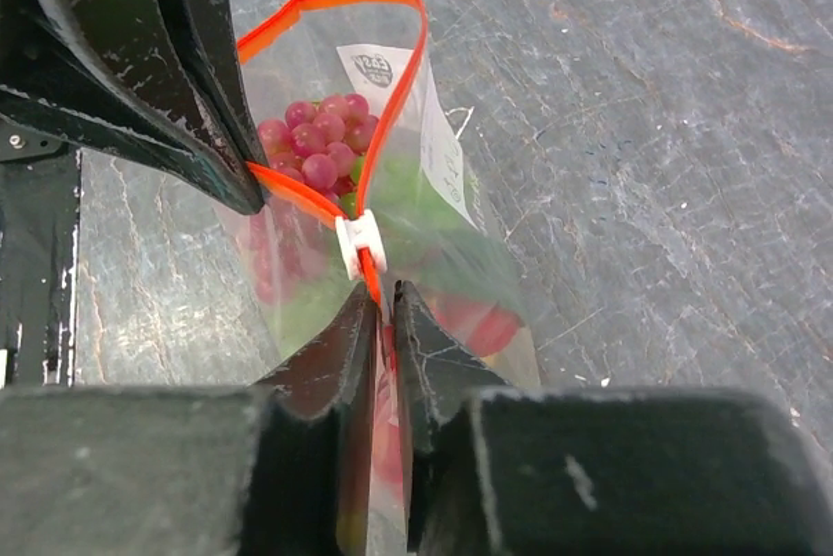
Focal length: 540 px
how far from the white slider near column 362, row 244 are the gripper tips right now 2.3 cm
